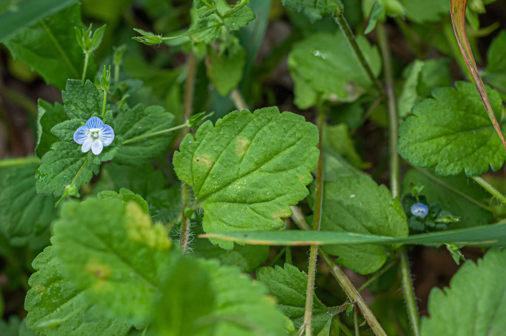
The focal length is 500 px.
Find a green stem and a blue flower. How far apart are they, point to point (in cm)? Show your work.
Green stem: pixel (357, 50), depth ≈ 12.0 cm
Blue flower: pixel (94, 135), depth ≈ 10.0 cm
Difference in the image plane ≈ 6.0 cm
Depth difference = 12.0 − 10.0 = 2.0 cm
Total distance = √(difference in the image plane² + depth difference²) = √(6.0² + 2.0²) = 6.3 cm
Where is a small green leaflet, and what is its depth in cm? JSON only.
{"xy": [248, 169], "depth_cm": 10.1}
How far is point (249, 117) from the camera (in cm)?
10.2
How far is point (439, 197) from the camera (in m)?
0.122
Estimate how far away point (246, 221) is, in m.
0.100
